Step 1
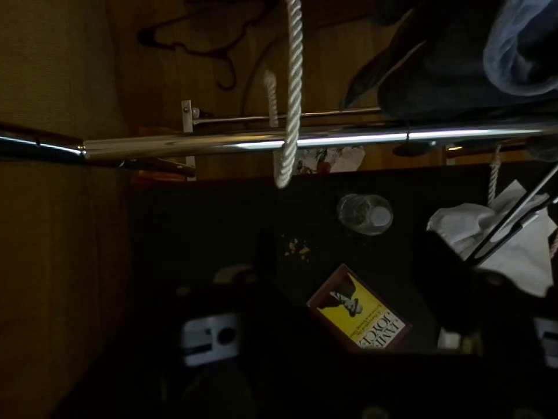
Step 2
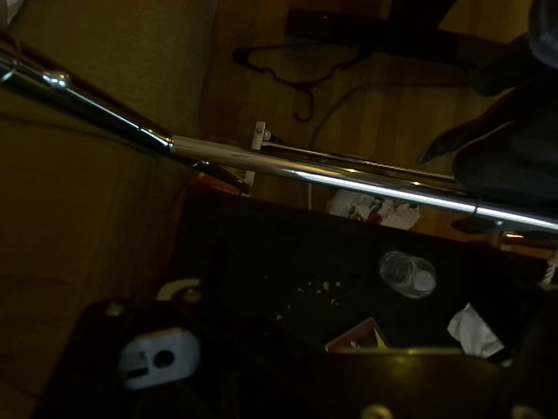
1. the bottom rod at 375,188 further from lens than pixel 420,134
no
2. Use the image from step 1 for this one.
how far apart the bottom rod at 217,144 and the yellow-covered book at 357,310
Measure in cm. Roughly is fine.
Close to 60 cm.
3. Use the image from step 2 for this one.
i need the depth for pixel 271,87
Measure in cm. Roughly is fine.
It's roughly 131 cm from the lens.
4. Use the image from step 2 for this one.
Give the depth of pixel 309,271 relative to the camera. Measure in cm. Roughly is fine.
I'd say 85 cm.
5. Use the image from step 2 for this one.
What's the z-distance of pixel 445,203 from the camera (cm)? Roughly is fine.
38 cm or so.
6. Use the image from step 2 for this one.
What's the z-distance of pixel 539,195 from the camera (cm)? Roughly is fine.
About 44 cm.
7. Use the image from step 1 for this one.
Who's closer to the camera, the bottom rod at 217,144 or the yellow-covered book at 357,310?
I'd say the bottom rod.
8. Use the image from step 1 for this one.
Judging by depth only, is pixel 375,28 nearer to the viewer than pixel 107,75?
no
